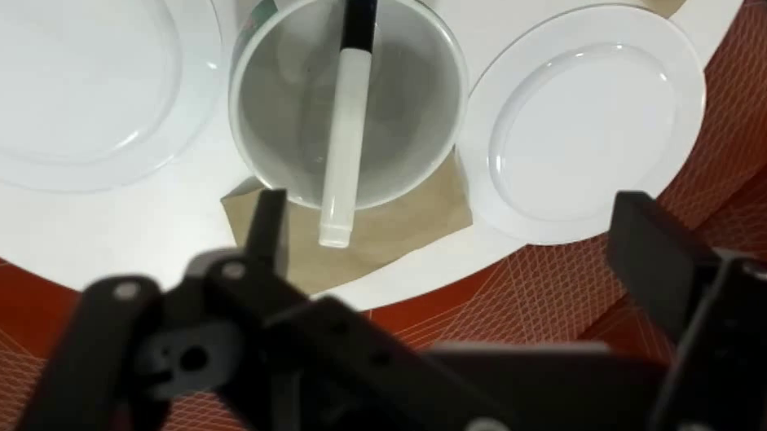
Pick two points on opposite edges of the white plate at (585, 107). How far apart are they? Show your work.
True span ≈ 18.4 cm
Opposite edges: (470, 197), (691, 44)
Span in pixels = √((691 − 470)² + (197 − 44)²) = 269 px
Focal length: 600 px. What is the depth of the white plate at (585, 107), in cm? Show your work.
Depth = focal length × true span / span in pixels = 600 × 18.4 / 269 = 41.0 cm
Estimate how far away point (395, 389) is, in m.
0.077
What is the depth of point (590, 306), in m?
0.925
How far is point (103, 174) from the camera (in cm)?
38.5
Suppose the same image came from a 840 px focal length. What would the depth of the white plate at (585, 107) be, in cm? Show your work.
Depth = focal length × true span / span in pixels = 840 × 18.4 / 269 = 57.5 cm
